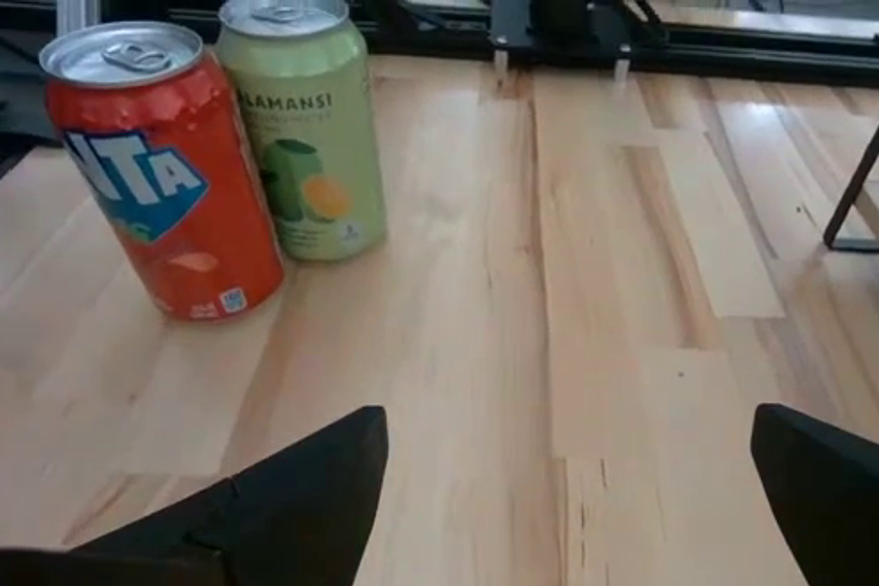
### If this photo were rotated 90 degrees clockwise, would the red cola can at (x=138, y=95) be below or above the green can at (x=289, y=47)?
above

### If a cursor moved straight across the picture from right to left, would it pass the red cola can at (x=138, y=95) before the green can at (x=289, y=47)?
no

